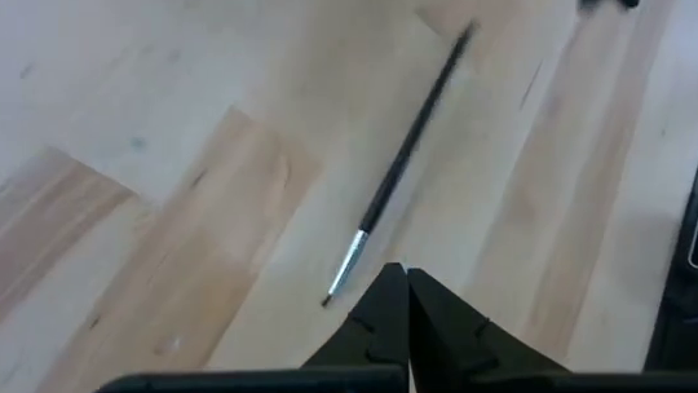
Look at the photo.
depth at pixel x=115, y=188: 14.9cm
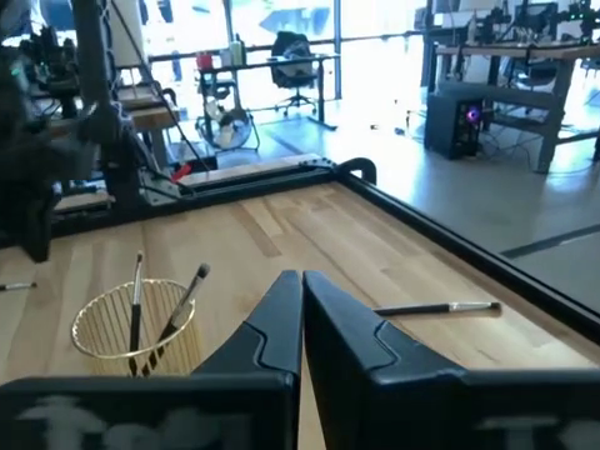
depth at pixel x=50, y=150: 37.9cm
